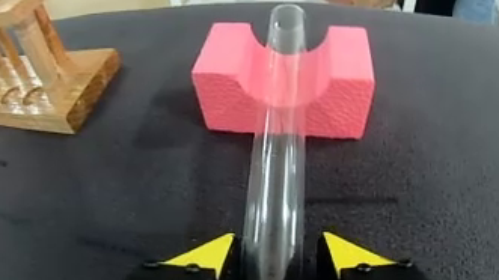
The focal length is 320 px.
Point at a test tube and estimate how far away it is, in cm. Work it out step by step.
Location: (273, 224)
Edges: (242, 232), (303, 236)
Size in pixels = √((303 - 242)² + (236 - 232)²) = 61 px
True size ≈ 2.1 cm
Distance = focal length × true size / size in pixels = 320 × 2.1 / 61 = 11.0 cm
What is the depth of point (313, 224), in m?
0.126
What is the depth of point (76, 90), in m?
0.163
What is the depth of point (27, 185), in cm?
13.2
